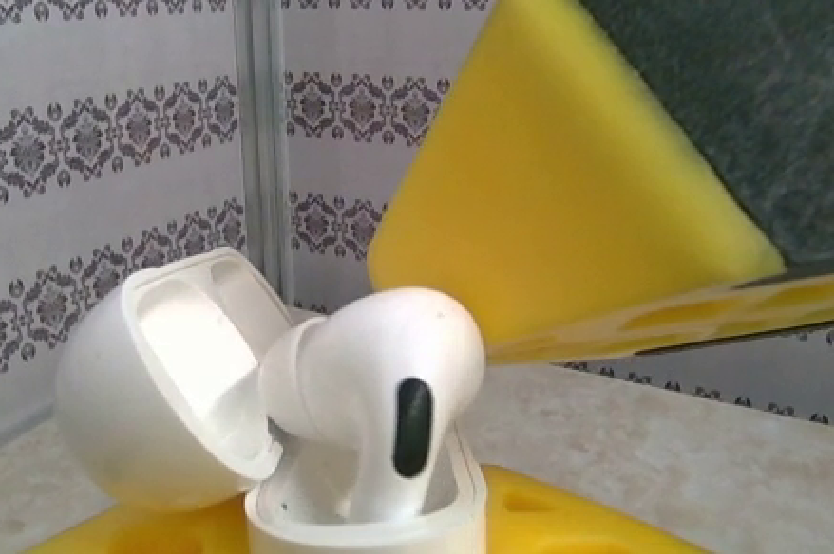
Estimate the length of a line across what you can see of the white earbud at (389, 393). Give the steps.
Physical size ≈ 1.8 cm
Edges: (327, 443), (476, 326)
Size in pixels = √((476 − 327)² + (443 − 326)²) = 189 px
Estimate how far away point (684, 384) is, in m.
0.682
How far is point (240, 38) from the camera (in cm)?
78.3
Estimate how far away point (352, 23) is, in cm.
74.6
